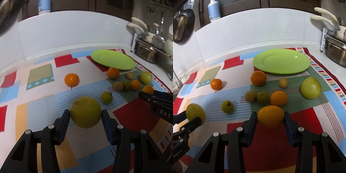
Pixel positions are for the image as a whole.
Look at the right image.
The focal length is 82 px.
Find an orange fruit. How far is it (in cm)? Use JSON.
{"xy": [270, 116], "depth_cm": 10.2}
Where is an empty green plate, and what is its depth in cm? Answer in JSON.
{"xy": [280, 60], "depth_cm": 30.7}
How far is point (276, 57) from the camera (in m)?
0.327
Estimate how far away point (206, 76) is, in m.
0.298
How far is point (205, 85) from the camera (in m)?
0.250
